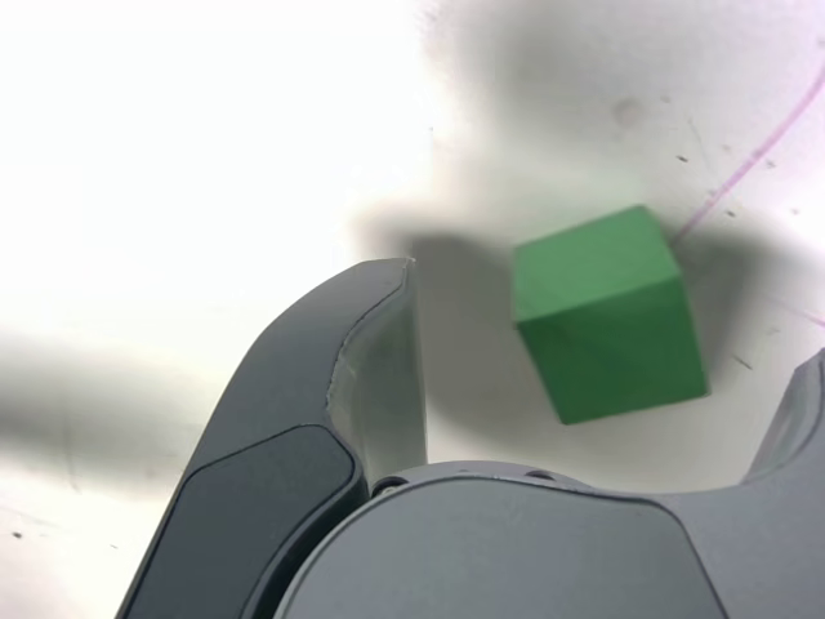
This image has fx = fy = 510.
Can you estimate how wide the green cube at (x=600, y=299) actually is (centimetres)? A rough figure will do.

Around 4 centimetres.

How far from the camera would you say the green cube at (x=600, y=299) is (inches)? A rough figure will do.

Around 5 inches.

